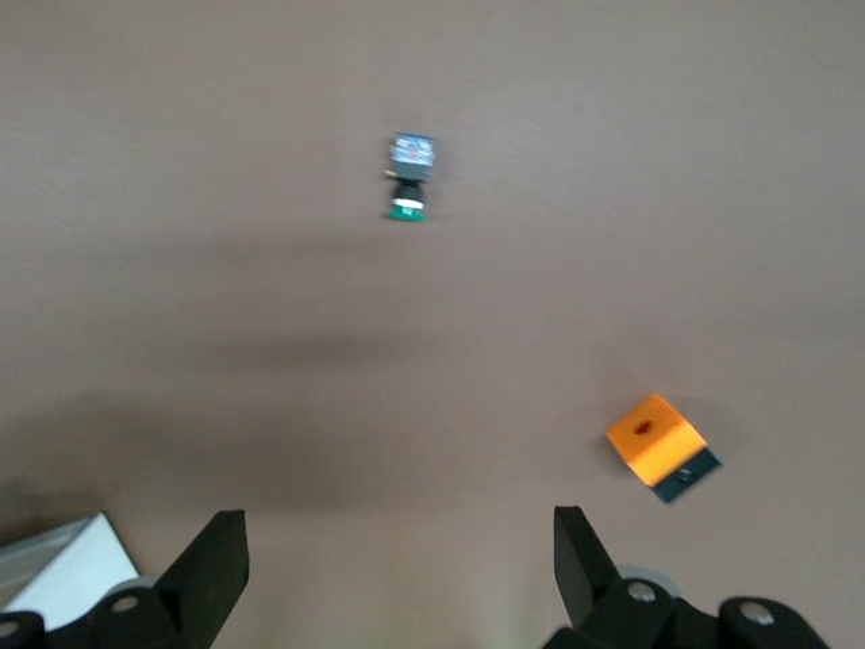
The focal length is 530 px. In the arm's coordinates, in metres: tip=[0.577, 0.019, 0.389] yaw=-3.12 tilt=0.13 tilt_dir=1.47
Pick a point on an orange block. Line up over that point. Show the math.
Orange block: pixel (653, 438)
Going straight down, the gripper lands at: (427, 292)
Error right in the picture ≈ 0.226 m
Error up in the picture ≈ -0.142 m
Picture right, in the arm's axes = (cos(yaw), sin(yaw)) = (cos(-3.12), sin(-3.12)) = (-1.000, -0.022)
Picture up, in the arm's axes = (-sin(yaw), cos(yaw)) = (0.022, -1.000)
Move = error right × picture right + error up × picture up = 0.226 × (-1.000, -0.022) + (-0.142) × (0.022, -1.000) = (-0.229, 0.137) m
Goal = tip + move = (0.577, 0.019) + (-0.229, 0.137) = (0.348, 0.156) m
Distance to move = √((-0.229)² + 0.137²) = 0.267 m
Lined up before the move (within 0.02 m)? 0.267 ≥ 0.02, so no
